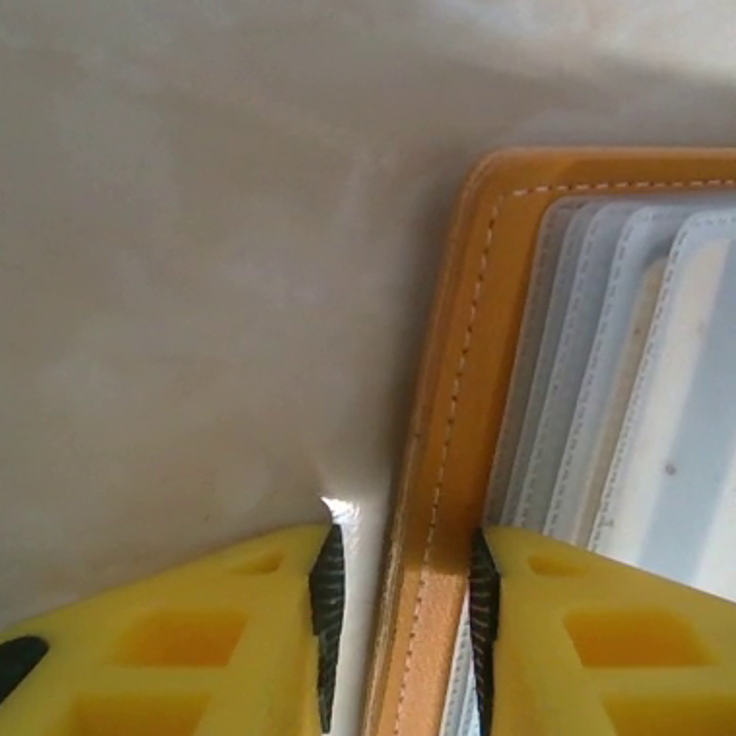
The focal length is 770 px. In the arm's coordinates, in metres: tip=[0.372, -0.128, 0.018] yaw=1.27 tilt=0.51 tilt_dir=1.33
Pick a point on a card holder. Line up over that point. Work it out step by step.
Card holder: at (443, 356)
Going straight down, the gripper lands at: (407, 561)
Gap right in the picture ≈ 0.003 m
Gap up in the picture ≈ 0.029 m
Picture right, in the arm's axes = (cos(yaw), sin(yaw)) = (cos(1.27), sin(1.27)) = (0.296, 0.955)
Picture up, in the arm's axes = (-sin(yaw), cos(yaw)) = (-0.955, 0.296)
Move = gap right × picture right + gap up × picture up = 0.003 × (0.296, 0.955) + 0.029 × (-0.955, 0.296) = (-0.027, 0.011) m
Goal = tip + move = (0.372, -0.128) + (-0.027, 0.011) = (0.345, -0.117) m
Length of the move = √((-0.027)² + 0.011²) = 0.029 m
Lined up before moving (within 0.02 m)? 0.029 ≥ 0.02, so no
